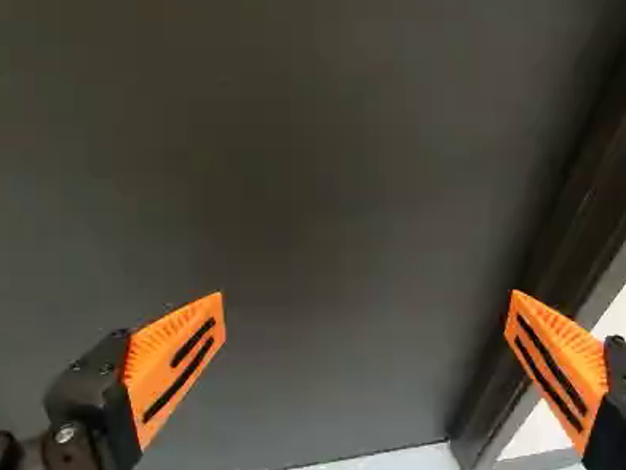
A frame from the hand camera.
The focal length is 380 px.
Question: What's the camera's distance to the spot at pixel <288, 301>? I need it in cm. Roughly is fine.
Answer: It's roughly 48 cm from the lens.

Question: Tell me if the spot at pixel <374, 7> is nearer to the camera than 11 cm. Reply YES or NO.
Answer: NO.

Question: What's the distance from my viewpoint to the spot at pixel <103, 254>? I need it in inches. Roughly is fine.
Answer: Its depth is about 16 in.

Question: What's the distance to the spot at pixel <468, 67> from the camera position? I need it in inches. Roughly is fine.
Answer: Somewhere near 12 in.

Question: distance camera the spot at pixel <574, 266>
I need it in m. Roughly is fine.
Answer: About 0.39 m.

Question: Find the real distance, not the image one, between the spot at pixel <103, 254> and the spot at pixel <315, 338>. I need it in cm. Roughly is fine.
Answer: Straight line: 28 cm.

